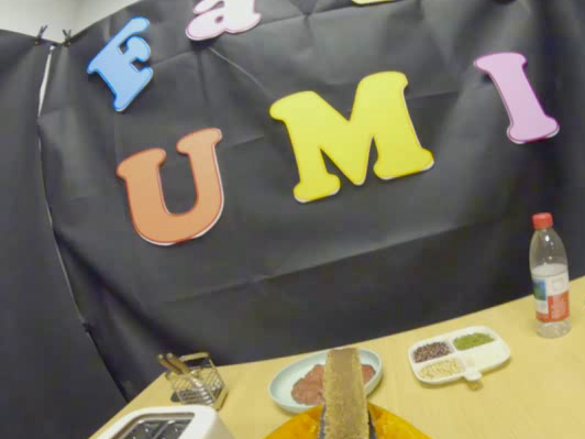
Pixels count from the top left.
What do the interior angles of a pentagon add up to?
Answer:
540 degrees
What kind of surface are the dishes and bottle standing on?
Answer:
A light wood-coloured table
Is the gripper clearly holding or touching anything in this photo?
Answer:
It isn't clear, as the tan, rough-looking strip at the bottom of the view could be part of the gripper or something it holds.
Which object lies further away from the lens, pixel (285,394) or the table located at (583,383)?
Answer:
pixel (285,394)
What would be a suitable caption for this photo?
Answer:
Big colourful letters hang above a bowl, a divided dish and a bottle with a red cap.
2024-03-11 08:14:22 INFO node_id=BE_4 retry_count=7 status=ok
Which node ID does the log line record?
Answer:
The log line records the node ID BE_4.
